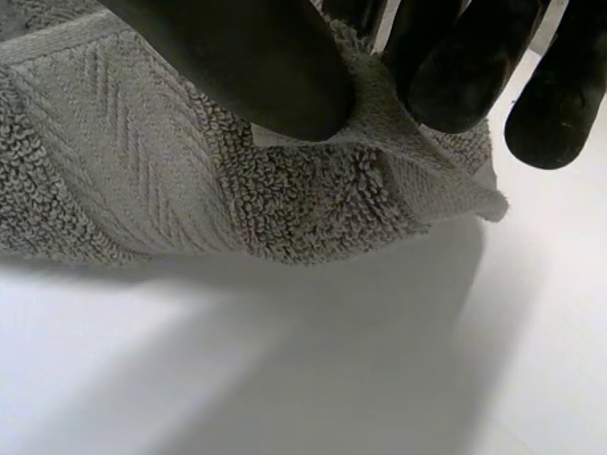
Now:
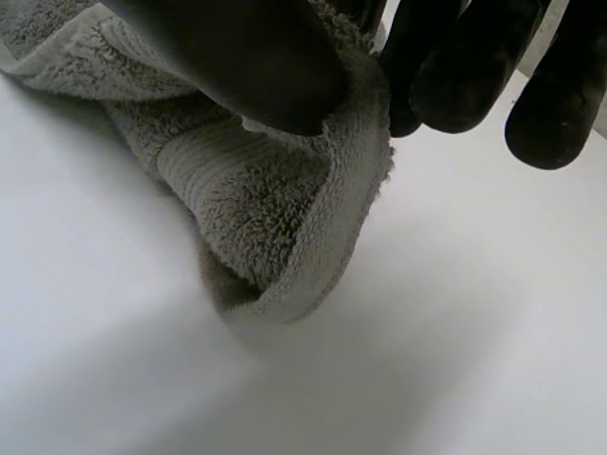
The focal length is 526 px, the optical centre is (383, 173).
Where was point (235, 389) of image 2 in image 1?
[251, 308]
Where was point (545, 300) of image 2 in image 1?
[525, 206]
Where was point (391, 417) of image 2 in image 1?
[400, 316]
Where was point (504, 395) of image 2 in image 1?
[501, 287]
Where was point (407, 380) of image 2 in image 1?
[409, 284]
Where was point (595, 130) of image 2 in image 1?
hidden
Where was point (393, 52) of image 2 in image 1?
on the gripper
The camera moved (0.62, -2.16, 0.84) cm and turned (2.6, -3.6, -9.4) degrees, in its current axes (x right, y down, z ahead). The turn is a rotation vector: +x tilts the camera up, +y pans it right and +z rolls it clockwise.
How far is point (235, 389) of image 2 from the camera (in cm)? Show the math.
Match in image 1: (251, 308)
Lens distortion: small
With the camera's turn undone = (251, 308) rotated by (-2.6, 3.6, 9.4) degrees = (262, 311)
Parallax in y = 311 - 389 = -78 px
Pixels from centre = 311 - 173 = 138 px
Depth = (focal length * move down - pixels from centre * move ahead) / parallax = (526 * (-2.16) - 138 * 0.84) / (-78) = (-1136.16 - 115.92) / (-78) = -1252.08 / (-78) = 16.1 cm
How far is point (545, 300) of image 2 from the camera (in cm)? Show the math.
Match in image 1: (525, 206)
Lens distortion: small
With the camera's turn undone = (525, 206) rotated by (-2.6, 3.6, 9.4) degrees = (552, 257)
Parallax in y = 257 - 300 = -43 px
Pixels from centre = 257 - 173 = 84 px
Depth = (focal length * move down - pixels from centre * move ahead) / parallax = (526 * (-2.16) - 84 * 0.84) / (-43) = (-1136.16 - 70.56) / (-43) = -1206.72 / (-43) = 28.1 cm
